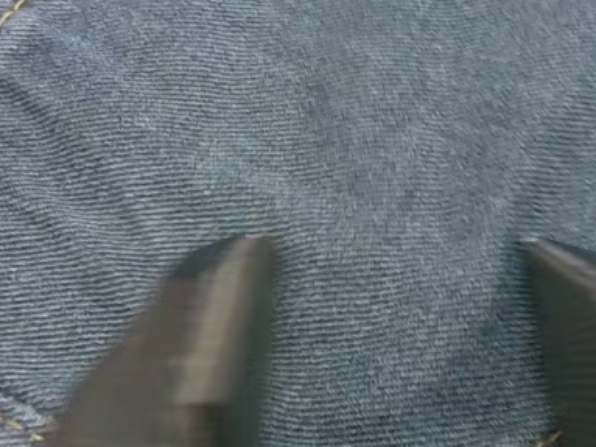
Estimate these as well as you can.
In this picture, how far from the camera is the point at (489, 271)? Answer: Approx. 9.4 centimeters
What's the camera depth reading for the point at (595, 214)? Answer: Approx. 9.6 centimeters
Please report the distance between the lens and the point at (268, 302). Answer: Approx. 8.6 centimeters
The point at (161, 19): more than 20 centimeters from the lens or not? True or false? Answer: False
How far apart are the point at (369, 150) and the point at (595, 214) in real space, point to point? Answer: Approx. 4.0 centimeters
Distance of the point at (340, 33) from the lens? Answer: Approx. 11.6 centimeters
Would you say the point at (45, 35) lies more than 8 centimeters from where the camera is? True or false? Answer: True
